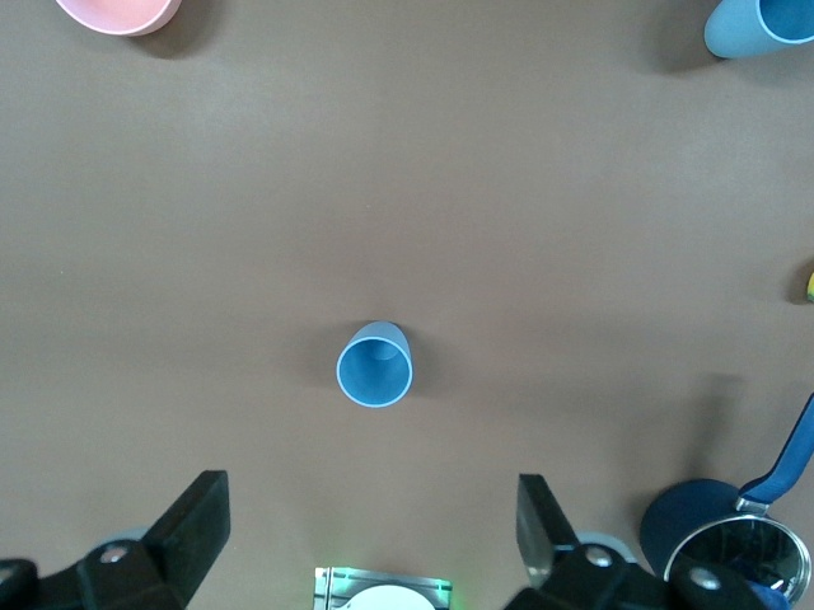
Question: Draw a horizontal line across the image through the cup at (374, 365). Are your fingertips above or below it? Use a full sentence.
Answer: The fingertips appear below the cup at (374, 365) in the image.

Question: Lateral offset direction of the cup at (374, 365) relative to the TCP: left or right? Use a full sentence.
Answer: The side of the gripper that the cup at (374, 365) is on is the left.

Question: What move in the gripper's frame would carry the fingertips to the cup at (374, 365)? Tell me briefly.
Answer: Shift 1.1 inches left, 2.3 inches down and 16.7 inches forward.

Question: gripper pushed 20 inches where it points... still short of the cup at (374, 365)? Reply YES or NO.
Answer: NO.

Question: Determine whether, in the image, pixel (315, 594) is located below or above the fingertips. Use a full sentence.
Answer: Pixel (315, 594) appears below the fingertips in the image.

